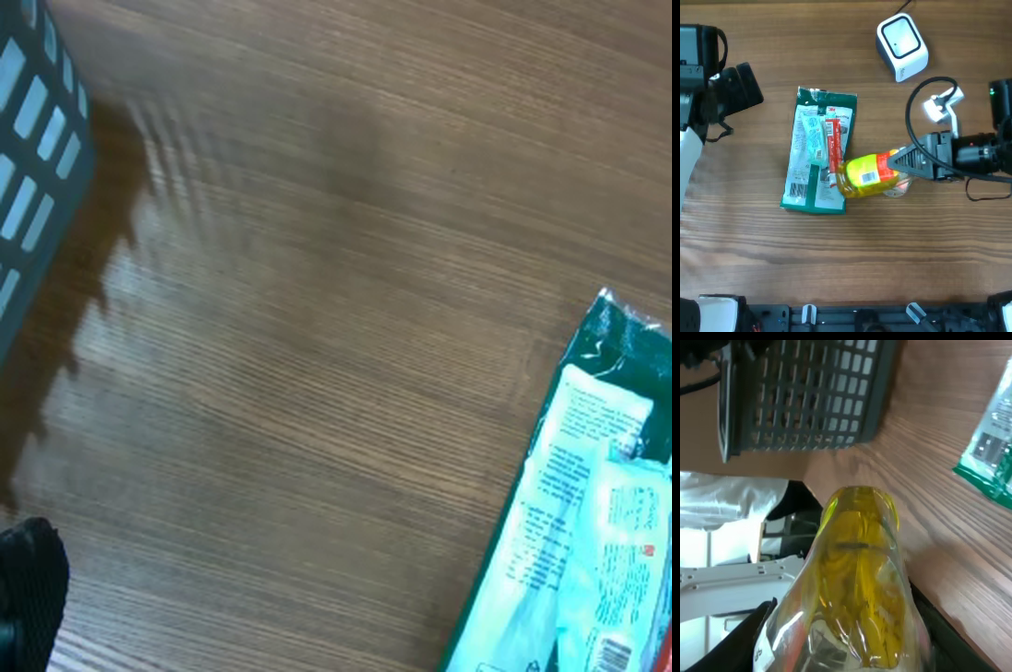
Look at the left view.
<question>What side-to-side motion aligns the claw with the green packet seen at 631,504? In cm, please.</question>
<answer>Right by 11.7 cm.</answer>
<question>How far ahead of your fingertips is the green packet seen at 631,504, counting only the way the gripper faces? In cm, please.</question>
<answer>14.9 cm.</answer>
